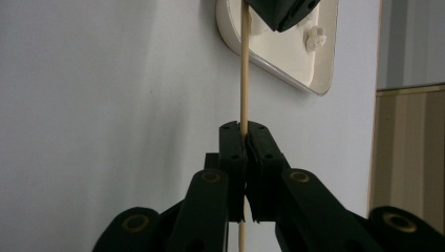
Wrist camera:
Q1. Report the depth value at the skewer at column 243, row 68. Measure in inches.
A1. 3.2 in.

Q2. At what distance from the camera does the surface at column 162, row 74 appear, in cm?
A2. 12.4 cm.

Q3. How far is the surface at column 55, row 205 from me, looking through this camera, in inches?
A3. 3.6 in.

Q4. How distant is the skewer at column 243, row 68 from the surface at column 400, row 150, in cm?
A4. 153.9 cm.

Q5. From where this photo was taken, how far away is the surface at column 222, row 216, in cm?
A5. 5.3 cm.

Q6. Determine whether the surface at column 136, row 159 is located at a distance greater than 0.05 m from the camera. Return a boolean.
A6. True

